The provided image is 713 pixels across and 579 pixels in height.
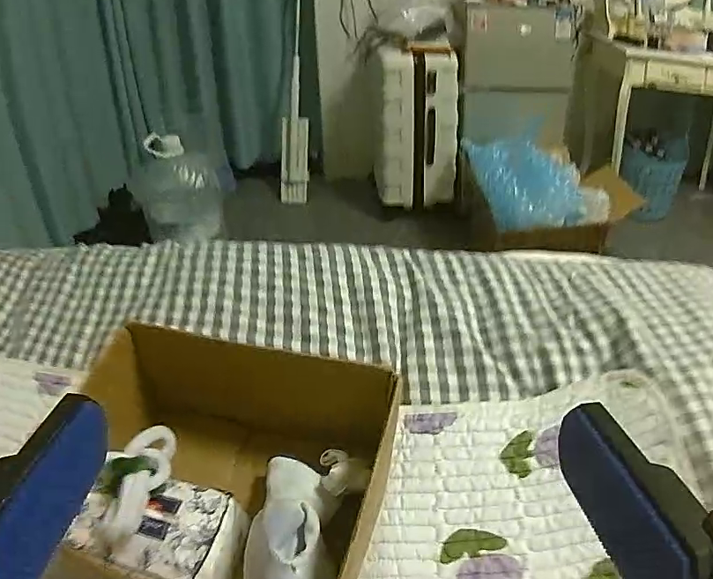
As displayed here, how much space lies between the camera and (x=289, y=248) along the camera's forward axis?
642mm

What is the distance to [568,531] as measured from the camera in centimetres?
36.5

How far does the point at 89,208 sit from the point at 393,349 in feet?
6.056

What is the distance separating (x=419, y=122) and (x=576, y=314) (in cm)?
139.0

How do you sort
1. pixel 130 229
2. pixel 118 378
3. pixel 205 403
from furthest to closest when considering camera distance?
pixel 130 229 → pixel 205 403 → pixel 118 378

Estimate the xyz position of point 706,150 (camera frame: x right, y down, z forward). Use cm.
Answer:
(162.7, -60.3, 207.9)

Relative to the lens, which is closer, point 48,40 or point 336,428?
point 336,428

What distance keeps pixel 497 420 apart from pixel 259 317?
0.259 m

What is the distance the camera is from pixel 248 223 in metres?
2.066

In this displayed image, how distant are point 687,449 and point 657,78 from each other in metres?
1.757

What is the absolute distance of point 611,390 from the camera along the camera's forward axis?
1.438ft

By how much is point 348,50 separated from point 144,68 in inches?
34.76

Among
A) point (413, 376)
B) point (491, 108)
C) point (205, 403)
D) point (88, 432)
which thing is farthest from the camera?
point (491, 108)

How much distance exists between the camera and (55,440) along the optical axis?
0.084 meters

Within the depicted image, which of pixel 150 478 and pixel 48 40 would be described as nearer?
pixel 150 478

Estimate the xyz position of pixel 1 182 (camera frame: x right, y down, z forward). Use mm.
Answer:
(-1092, -309, 1395)

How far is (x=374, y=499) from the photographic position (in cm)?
31.8

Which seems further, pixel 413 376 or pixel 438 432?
pixel 413 376

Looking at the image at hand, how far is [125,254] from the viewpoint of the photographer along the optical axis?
65.5 cm

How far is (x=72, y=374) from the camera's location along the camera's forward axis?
49.2 centimetres

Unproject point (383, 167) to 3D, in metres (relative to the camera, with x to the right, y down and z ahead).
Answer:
(0.100, -0.435, 1.923)

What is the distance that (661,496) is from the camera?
7.5 centimetres

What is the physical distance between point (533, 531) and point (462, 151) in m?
1.614
